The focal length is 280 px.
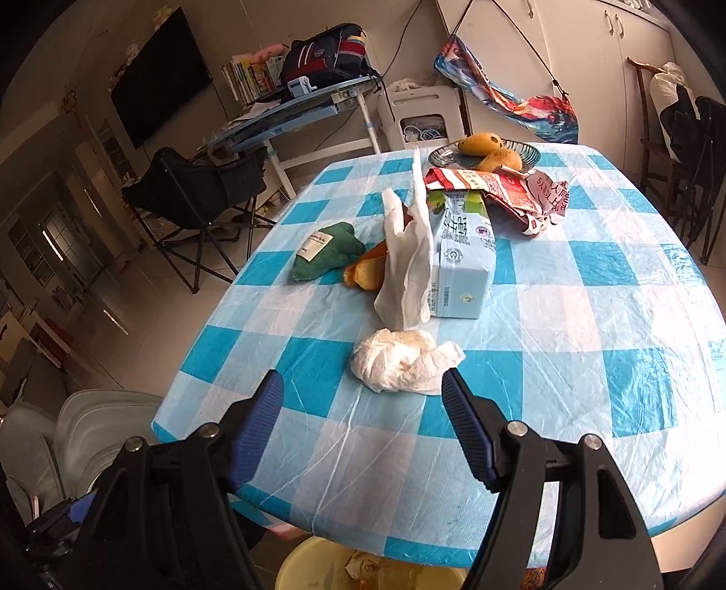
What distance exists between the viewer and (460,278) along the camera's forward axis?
14.9 centimetres

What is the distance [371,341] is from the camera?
0.159 m

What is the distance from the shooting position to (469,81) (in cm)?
76.2

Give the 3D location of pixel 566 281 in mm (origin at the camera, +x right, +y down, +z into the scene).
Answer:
(149, -17, 164)

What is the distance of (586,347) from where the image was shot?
0.127m

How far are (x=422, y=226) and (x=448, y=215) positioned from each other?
0.049 m

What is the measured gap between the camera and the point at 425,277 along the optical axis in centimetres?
14.5

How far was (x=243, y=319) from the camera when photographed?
0.792 feet

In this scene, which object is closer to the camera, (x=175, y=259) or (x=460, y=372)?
(x=460, y=372)

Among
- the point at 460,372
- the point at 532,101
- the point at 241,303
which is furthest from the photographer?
the point at 532,101

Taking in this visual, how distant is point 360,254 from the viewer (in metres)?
0.245

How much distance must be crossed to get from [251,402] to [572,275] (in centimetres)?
21.8

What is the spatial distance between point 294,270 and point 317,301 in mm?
37

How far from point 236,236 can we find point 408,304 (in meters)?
1.533

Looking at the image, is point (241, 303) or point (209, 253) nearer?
point (241, 303)

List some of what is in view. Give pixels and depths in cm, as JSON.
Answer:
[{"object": "upright white tissue", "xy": [408, 272], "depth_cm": 15.5}, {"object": "milk carton", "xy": [462, 268], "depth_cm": 14.4}, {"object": "torn red wrapper", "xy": [512, 191], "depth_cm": 21.5}, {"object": "green pouch", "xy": [327, 250], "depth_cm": 23.8}, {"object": "checked tablecloth", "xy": [566, 363], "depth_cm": 12.7}, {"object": "crumpled white tissue wad", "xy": [403, 358], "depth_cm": 14.9}]

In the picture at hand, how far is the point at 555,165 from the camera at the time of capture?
0.902ft

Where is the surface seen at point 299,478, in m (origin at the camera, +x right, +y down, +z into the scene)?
(-0.035, 0.096, 0.130)
